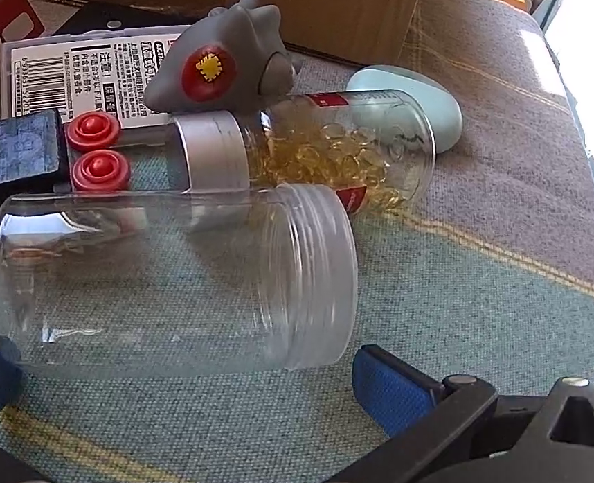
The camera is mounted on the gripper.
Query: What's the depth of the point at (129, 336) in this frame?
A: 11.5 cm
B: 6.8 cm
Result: A: 11.5 cm
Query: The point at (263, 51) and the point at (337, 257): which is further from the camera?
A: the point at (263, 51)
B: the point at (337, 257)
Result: A: the point at (263, 51)
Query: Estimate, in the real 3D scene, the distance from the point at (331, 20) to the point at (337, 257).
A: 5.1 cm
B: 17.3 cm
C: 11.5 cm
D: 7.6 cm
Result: B: 17.3 cm
